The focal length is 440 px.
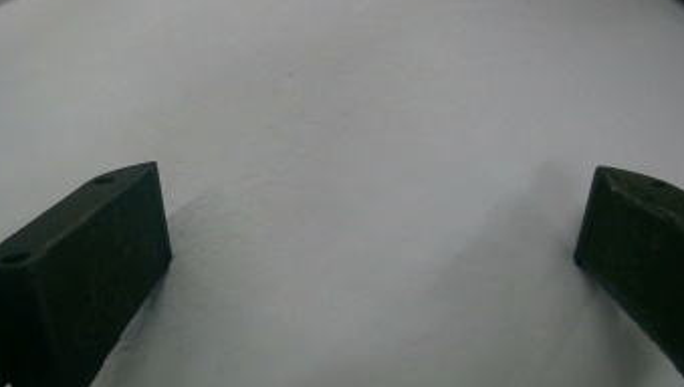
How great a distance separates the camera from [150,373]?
0.288 feet

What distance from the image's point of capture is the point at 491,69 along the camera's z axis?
12.1cm

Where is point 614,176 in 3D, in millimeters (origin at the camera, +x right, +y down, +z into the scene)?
(47, -3, 75)

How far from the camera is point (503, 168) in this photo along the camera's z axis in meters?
0.11

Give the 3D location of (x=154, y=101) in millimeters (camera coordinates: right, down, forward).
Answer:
(-49, -24, 115)

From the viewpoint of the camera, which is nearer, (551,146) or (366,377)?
(366,377)

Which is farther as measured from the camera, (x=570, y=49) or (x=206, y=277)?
(x=570, y=49)

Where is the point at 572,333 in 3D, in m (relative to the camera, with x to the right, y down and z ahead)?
(0.049, 0.030, 0.093)

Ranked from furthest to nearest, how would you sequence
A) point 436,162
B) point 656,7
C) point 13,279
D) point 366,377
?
1. point 656,7
2. point 436,162
3. point 366,377
4. point 13,279

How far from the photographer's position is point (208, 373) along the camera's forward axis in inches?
3.47

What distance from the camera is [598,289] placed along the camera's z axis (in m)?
0.10

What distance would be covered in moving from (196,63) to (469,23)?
0.258ft

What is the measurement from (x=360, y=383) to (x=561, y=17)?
0.383 ft

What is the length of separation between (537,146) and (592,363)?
0.05m

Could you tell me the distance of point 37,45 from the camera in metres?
0.12

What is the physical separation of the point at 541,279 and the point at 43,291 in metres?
0.09

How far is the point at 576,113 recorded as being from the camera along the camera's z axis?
11.5 centimetres

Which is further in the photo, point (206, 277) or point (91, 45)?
point (91, 45)

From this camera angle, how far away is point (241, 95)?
0.381 feet

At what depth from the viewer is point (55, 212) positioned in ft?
0.22

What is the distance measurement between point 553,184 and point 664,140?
0.03 metres

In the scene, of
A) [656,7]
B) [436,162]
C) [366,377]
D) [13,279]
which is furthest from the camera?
[656,7]
